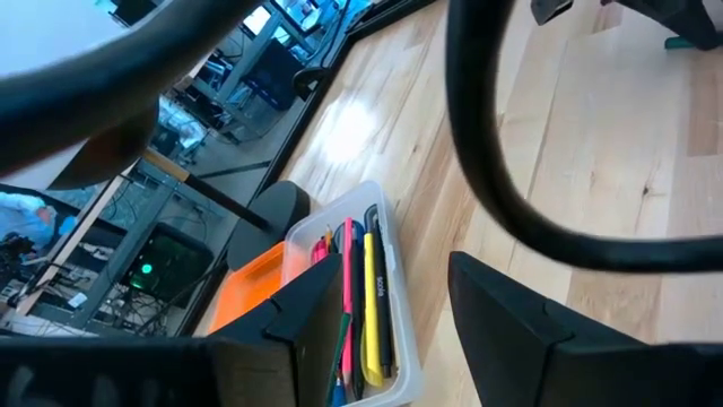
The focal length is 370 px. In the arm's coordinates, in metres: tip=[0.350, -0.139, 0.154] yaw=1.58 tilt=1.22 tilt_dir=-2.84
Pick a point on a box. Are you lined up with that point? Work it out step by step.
Box: pixel (295, 253)
Spot straight below the gripper: (565, 403)
Offset right in the image ~ -0.220 m
Offset up in the image ~ 0.188 m
Image right, in the arm's axes = (cos(yaw), sin(yaw)) = (cos(1.58), sin(1.58)) = (-0.009, 1.000)
Image up, in the arm's axes = (-sin(yaw), cos(yaw)) = (-1.000, -0.009)
Move = offset right * image right + offset up * image up = -0.220 * (-0.009, 1.000) + 0.188 * (-1.000, -0.009) = (-0.186, -0.222) m
New position = tip + move = (0.350, -0.139) + (-0.186, -0.222) = (0.164, -0.361) m
Length of the move = sqrt((-0.186)**2 + (-0.222)**2) = 0.290 m
Lined up (within 0.02 m)? 0.290 >= 0.02, so no
